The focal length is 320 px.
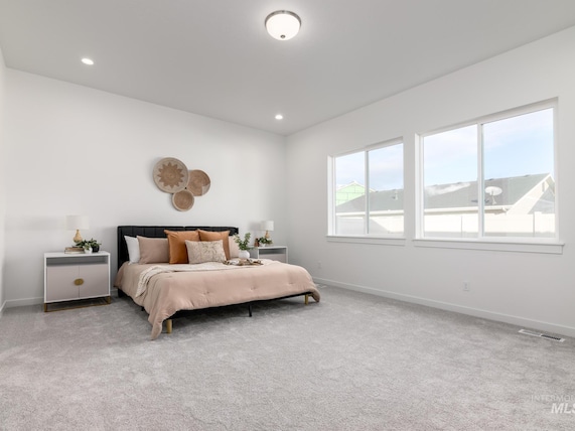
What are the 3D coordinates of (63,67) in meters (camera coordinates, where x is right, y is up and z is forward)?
(-2.70, 1.78, 3.83)

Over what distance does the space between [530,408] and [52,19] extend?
4.68 meters

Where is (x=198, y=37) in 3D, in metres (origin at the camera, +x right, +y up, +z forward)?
(-0.88, 1.77, 3.18)

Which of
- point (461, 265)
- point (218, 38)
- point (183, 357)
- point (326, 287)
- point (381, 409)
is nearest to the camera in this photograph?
point (381, 409)

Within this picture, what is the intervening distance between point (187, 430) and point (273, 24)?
306 cm

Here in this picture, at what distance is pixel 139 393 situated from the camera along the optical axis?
1892mm

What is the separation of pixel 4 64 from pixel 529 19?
220 inches

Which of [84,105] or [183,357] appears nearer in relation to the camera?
[183,357]

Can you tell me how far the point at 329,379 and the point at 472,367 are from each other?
107cm

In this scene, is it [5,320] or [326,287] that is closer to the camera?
[5,320]

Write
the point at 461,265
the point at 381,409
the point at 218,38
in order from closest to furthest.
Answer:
the point at 381,409 < the point at 218,38 < the point at 461,265

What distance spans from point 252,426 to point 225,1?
10.0 feet

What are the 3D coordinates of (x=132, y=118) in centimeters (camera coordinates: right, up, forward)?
(-232, 145, 476)

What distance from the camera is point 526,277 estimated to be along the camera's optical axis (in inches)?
131

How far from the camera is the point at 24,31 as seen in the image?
3119 millimetres

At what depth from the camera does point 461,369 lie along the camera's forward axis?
230 centimetres

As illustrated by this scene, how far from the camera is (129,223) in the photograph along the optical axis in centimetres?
471

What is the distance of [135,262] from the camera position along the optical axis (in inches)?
169

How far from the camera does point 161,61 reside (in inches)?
144

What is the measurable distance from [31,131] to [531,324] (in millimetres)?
6112

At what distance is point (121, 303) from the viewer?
409 centimetres

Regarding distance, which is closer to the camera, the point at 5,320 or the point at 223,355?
the point at 223,355

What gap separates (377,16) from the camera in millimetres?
2882
